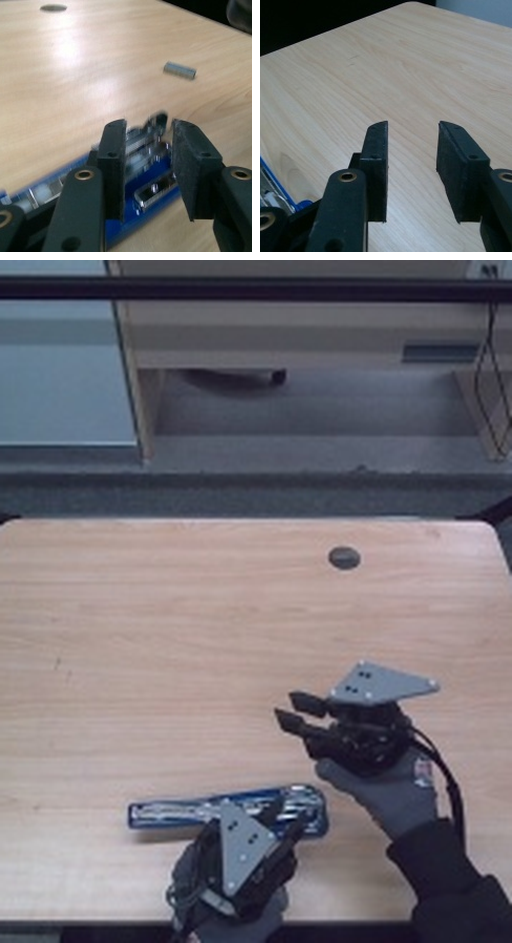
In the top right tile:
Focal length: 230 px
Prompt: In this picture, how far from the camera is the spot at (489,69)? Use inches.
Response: About 13.6 inches.

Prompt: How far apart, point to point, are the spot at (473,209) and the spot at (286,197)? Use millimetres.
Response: Best guess: 166 millimetres.

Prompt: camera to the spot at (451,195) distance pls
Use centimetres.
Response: 8.4 centimetres.

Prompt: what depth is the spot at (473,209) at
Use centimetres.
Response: 7.6 centimetres from the camera.

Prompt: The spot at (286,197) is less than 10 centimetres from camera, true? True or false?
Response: False.

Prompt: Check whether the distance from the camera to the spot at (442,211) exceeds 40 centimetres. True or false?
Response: False.

